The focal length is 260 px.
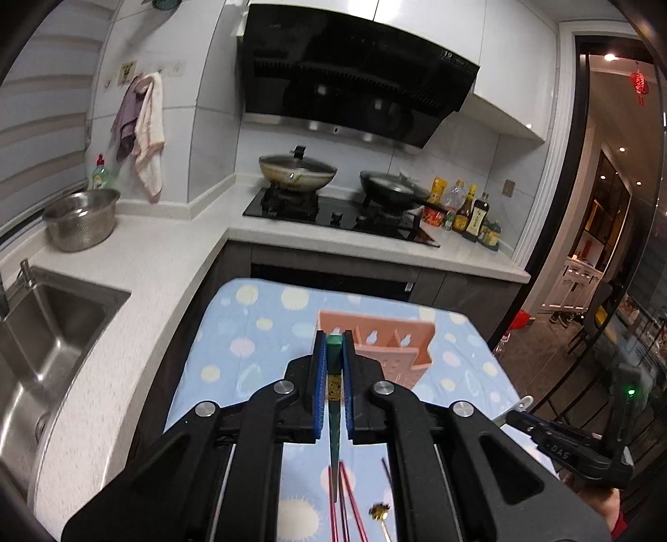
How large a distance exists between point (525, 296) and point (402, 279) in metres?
0.79

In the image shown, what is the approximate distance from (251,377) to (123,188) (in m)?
0.75

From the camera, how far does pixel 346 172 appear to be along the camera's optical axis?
1246 mm

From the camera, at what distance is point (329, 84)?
86.2 centimetres

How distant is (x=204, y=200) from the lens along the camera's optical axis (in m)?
0.79

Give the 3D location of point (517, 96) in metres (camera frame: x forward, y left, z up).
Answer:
(0.720, -0.821, 0.779)

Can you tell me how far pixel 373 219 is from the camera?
1045mm

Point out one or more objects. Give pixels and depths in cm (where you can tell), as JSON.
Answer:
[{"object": "green chopstick", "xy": [334, 375]}, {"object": "blue spotted tablecloth", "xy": [259, 334], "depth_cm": 46.4}, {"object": "steel sink", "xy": [46, 334]}, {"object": "white counter", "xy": [138, 267], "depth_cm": 45.0}, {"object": "pink perforated utensil holder", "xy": [392, 350], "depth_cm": 31.3}, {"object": "steel colander", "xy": [81, 219]}]

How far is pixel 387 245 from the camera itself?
2.810ft

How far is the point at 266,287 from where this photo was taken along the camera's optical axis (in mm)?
573

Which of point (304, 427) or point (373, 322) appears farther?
point (373, 322)

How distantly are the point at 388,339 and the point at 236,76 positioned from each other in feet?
3.49

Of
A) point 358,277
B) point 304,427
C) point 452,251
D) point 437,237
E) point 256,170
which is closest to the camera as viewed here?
point 304,427

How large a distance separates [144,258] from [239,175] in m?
0.84

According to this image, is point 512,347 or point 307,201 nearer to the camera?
point 307,201

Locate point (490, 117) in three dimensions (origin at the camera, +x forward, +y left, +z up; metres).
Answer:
(0.936, -0.783, 0.767)

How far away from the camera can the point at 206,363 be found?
0.37 meters

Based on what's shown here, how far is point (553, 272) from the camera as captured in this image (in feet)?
5.90
